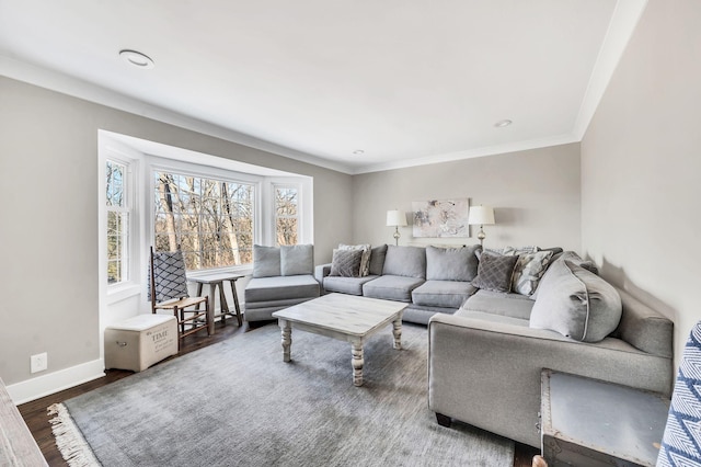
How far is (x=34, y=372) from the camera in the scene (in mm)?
1978

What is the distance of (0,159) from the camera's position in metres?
1.87

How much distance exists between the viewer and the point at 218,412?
1.77 meters

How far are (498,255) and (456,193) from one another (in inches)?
52.1

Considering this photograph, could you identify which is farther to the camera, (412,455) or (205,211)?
(205,211)

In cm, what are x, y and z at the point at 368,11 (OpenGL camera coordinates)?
(10, 118, -148)

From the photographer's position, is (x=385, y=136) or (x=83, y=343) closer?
(x=83, y=343)

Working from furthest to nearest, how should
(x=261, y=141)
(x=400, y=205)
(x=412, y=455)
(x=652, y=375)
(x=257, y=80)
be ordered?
1. (x=400, y=205)
2. (x=261, y=141)
3. (x=257, y=80)
4. (x=412, y=455)
5. (x=652, y=375)

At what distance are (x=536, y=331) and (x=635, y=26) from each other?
167 cm

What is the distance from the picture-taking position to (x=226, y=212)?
13.2 feet

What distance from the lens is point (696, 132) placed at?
0.94 m

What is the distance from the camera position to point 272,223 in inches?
178

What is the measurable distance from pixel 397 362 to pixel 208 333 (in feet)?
6.96

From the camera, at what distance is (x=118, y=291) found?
277 centimetres

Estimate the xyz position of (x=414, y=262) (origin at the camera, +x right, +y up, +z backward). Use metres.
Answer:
(0.93, -0.42, -4.04)

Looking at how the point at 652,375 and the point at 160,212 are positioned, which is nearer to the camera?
the point at 652,375

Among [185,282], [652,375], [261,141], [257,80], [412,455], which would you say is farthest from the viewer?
[261,141]

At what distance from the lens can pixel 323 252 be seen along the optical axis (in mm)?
4793

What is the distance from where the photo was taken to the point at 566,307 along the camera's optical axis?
1.31 meters

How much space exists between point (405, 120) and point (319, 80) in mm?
1143

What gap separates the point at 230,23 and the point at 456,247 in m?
3.66

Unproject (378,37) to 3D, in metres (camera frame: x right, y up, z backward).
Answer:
(0.17, 1.19, -1.69)

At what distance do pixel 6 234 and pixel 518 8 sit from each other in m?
3.46
